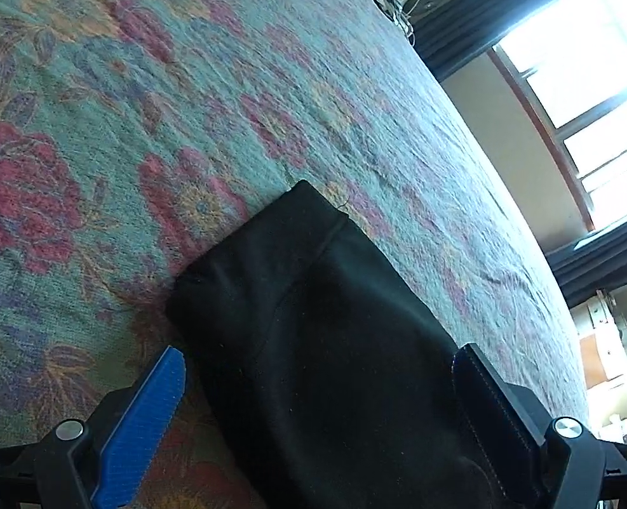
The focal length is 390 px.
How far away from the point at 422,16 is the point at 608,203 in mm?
2292

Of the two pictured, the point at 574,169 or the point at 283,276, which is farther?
the point at 574,169

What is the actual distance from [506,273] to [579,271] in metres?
2.83

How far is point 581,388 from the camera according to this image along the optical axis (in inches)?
44.28

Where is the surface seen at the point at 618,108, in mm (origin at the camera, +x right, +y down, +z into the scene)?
(2619, -1237, 2408)

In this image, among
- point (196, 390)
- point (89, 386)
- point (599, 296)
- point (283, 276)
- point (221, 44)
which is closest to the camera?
point (89, 386)

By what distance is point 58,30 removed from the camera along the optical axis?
16.4cm

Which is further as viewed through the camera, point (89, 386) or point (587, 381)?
point (587, 381)

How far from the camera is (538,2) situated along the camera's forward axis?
2.13 m

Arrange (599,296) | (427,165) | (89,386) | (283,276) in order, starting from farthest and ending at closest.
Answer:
(599,296)
(427,165)
(283,276)
(89,386)

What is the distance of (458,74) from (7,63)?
3.27m

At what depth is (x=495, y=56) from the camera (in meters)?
2.62

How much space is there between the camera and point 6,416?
0.296ft

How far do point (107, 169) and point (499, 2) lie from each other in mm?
3188

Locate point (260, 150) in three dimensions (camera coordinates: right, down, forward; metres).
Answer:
(-0.039, -0.077, 0.282)

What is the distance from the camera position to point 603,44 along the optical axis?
223.9 cm

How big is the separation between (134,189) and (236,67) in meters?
0.19

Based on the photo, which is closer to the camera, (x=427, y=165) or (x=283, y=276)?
(x=283, y=276)

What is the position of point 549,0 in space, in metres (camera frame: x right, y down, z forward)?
(1.807, -1.936, 2.093)

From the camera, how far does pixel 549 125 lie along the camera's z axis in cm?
273.4

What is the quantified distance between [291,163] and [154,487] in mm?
251

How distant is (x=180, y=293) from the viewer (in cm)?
16.4

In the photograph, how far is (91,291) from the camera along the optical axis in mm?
138
